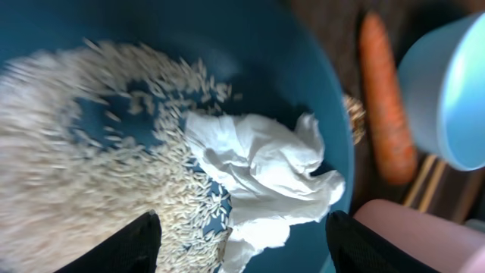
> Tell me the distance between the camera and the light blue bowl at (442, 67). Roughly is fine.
approximately 16 cm
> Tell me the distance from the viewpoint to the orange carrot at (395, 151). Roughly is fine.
approximately 19 cm
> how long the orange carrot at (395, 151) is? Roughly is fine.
approximately 13 cm
